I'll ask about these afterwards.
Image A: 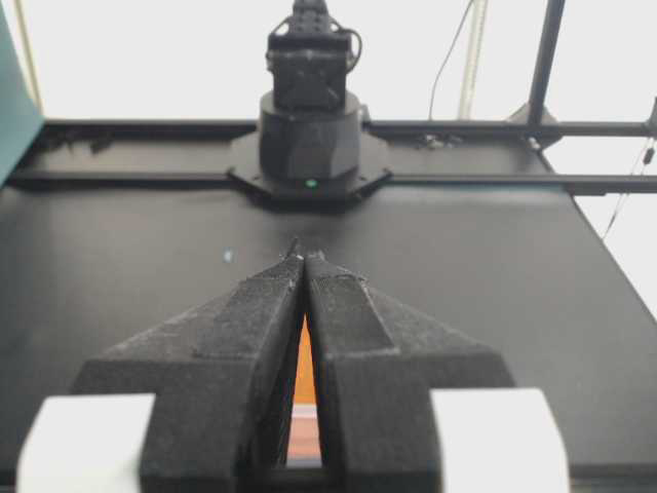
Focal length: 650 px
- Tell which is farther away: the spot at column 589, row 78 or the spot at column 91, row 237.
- The spot at column 589, row 78
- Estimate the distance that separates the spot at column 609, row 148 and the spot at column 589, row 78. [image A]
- 0.238m
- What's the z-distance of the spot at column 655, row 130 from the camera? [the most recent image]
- 1.013m
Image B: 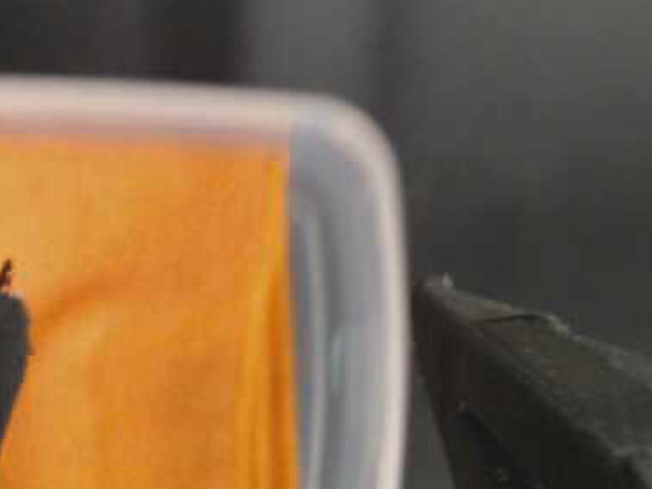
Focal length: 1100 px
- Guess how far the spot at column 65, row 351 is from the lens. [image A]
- 0.562m
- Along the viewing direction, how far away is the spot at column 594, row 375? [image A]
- 0.547m
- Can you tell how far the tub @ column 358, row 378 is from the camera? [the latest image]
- 0.364m
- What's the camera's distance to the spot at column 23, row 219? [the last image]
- 0.341m
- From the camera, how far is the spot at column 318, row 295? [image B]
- 0.368m
